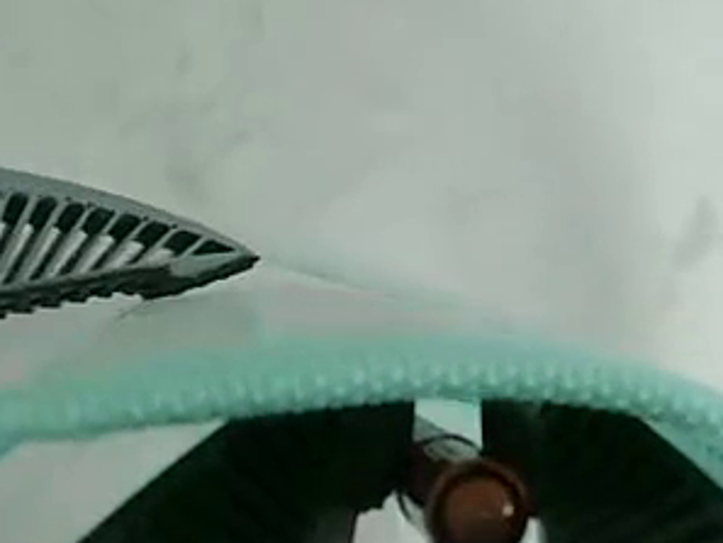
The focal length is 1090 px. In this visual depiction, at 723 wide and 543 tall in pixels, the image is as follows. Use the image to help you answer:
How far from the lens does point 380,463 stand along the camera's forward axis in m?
0.12

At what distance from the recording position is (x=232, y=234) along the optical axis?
0.29 metres

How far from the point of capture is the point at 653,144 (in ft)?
0.96

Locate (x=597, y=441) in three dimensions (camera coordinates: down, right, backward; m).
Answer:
(0.017, 0.023, -0.107)

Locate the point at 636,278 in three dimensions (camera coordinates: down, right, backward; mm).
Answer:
(2, 75, -295)

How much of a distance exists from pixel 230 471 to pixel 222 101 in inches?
7.69

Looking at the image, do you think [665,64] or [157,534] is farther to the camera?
[665,64]

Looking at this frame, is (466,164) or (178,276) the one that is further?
(466,164)

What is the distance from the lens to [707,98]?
294 millimetres

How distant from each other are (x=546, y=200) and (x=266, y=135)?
0.08 metres

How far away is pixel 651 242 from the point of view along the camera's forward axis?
29.5 centimetres

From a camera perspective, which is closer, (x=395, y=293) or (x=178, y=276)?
(x=178, y=276)

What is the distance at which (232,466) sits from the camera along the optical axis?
105 millimetres

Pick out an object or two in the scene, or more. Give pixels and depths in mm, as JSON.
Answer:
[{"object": "thin brown-ended stick", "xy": [471, 505], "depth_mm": 107}]

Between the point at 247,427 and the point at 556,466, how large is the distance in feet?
0.10

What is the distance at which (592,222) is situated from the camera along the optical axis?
294 mm

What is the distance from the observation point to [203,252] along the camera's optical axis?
171 millimetres

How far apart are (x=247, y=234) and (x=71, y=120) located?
0.05m
